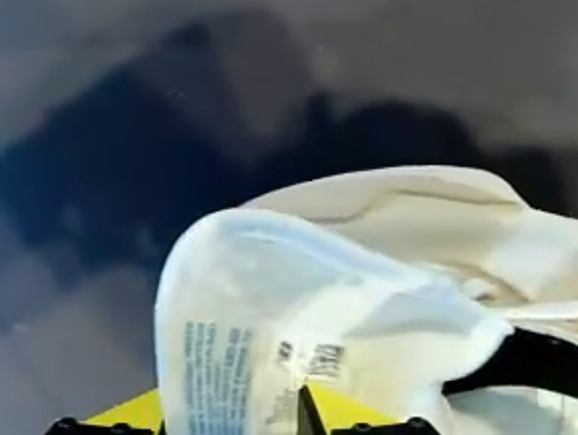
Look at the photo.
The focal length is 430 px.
<question>what is distance of the spot at (x=73, y=178) to the camera</question>
<answer>About 208 millimetres.</answer>
<question>How far does the spot at (x=59, y=385) lie from the point of view of this shot?</question>
<answer>About 225 millimetres.</answer>
<question>How far away from the viewer does the spot at (x=401, y=55) sit?</question>
<answer>About 178 millimetres.</answer>
